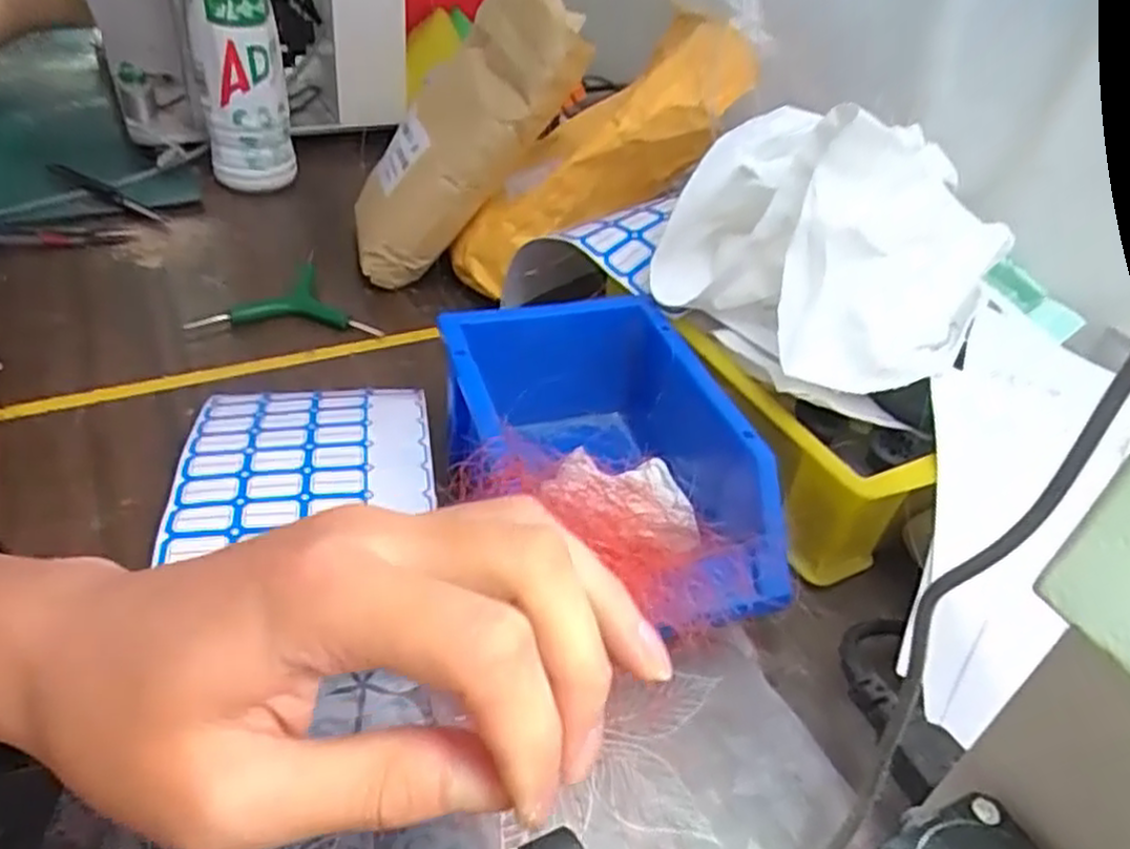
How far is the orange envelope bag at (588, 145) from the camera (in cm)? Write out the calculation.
Edges: (469, 286), (744, 35)
True size across the line of sight ≈ 25.4 cm
Apparent size = sqrt((744 - 469)^2 + (286 - 35)^2) = 372 px
Focal length ≈ 790 px
Depth = focal length * true size / apparent size = 790 * 25.4 / 372 = 53.9 cm
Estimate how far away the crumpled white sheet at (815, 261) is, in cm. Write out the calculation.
Edges: (688, 178), (971, 321)
True size across the line of sight ≈ 16.2 cm
Apparent size = sqrt((971 - 688)^2 + (321 - 178)^2) = 317 px
Depth = focal length * true size / apparent size = 790 * 16.2 / 317 = 40.4 cm
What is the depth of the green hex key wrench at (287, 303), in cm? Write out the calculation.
Edges: (182, 326), (384, 333)
True size across the line of sight ≈ 13.8 cm
Apparent size = sqrt((384 - 182)^2 + (333 - 326)^2) = 202 px
Depth = focal length * true size / apparent size = 790 * 13.8 / 202 = 54.0 cm
